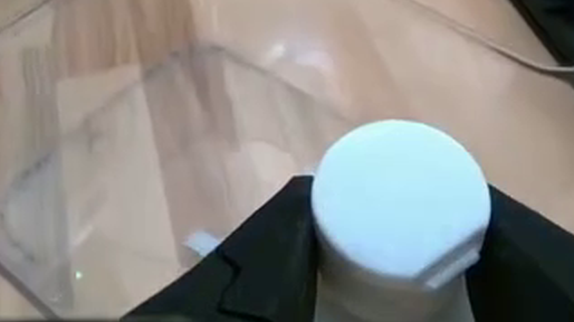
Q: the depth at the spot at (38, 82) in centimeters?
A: 32.0
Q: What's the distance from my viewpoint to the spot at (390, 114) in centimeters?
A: 30.5
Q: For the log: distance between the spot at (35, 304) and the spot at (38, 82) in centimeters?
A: 12.3
